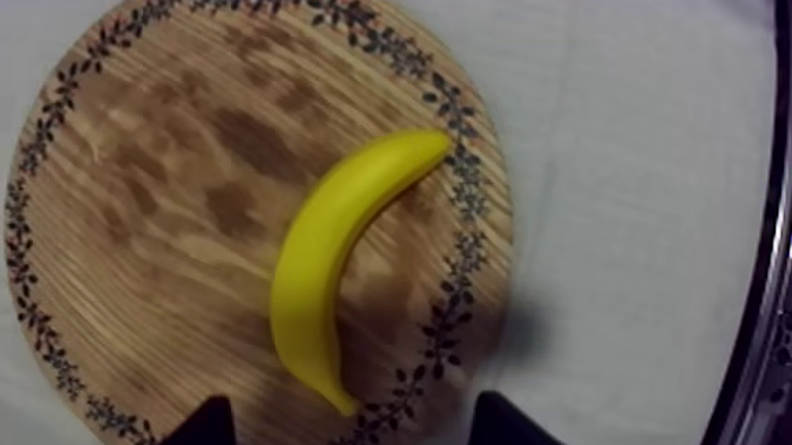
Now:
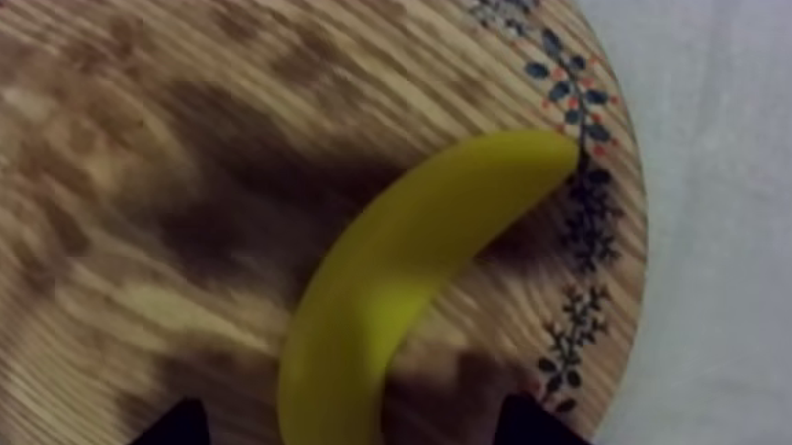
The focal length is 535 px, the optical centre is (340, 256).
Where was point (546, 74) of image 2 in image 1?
[435, 99]
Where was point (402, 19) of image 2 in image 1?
[351, 72]
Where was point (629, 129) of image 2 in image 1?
[491, 130]
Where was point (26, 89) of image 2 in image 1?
[125, 111]
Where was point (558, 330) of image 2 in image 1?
[453, 261]
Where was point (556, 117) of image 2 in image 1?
[442, 125]
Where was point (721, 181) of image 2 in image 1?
[574, 165]
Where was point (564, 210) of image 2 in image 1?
[451, 182]
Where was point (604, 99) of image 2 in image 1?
[473, 112]
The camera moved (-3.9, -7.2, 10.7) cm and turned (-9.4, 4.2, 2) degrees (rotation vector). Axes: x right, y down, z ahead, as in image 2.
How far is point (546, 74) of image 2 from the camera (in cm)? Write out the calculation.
Match in image 1: (435, 99)
Lens distortion: too large to triangulate
Depth by eye ≈ 15.9 cm
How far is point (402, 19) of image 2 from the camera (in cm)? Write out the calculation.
Match in image 1: (351, 72)
Lens distortion: too large to triangulate
Depth by eye ≈ 16.3 cm
